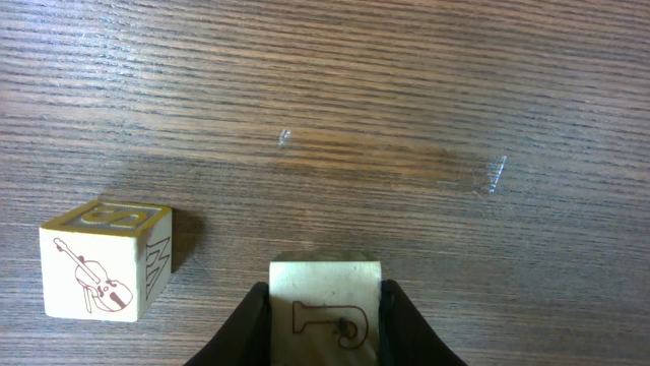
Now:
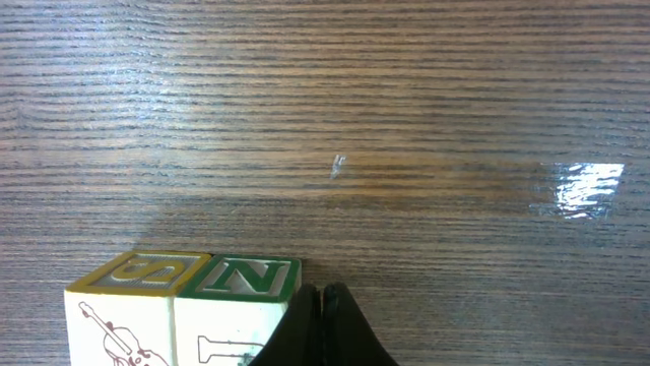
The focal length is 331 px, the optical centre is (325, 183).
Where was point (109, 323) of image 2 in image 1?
[80, 257]
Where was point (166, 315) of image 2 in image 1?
[132, 252]
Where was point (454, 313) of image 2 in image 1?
hidden
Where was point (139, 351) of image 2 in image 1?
[107, 281]
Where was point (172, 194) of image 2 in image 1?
[135, 152]
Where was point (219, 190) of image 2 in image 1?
[179, 151]
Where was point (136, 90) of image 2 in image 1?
[104, 55]
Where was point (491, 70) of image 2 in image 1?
[414, 70]
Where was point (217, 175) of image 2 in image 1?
[178, 138]
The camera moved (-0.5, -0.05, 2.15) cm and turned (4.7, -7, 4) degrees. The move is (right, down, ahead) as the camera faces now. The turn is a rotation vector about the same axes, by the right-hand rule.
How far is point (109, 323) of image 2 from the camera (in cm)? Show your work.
Match in image 1: (80, 257)
Lens distortion: small
Corrected for the turn = (80, 257) rotated by (-4.7, 7, -4) degrees = (139, 294)
Disparity in x = 139 − 109 = 30 px
Pixels from centre = 139 − 325 = -186 px
Depth = (focal length × move right − pixels from centre × move ahead) / disparity = (331 × (-0.5) − (-186) × 2.15) / 30 = (-165.5 − (-399.9)) / 30 = 234.4 / 30 = 7.8 cm
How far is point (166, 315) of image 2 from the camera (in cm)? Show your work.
Match in image 1: (132, 252)
Lens distortion: small
Corrected for the turn = (132, 252) rotated by (-4.7, 7, -4) degrees = (185, 287)
Disparity in y = 287 − 315 = -28 px
Pixels from centre = 287 − 183 = 104 px
Depth = (focal length × move down − pixels from centre × move ahead) / disparity = (331 × (-0.05) − 104 × 2.15) / (-28) = (-16.55 − 223.6) / (-28) = -240.15 / (-28) = 8.6 cm
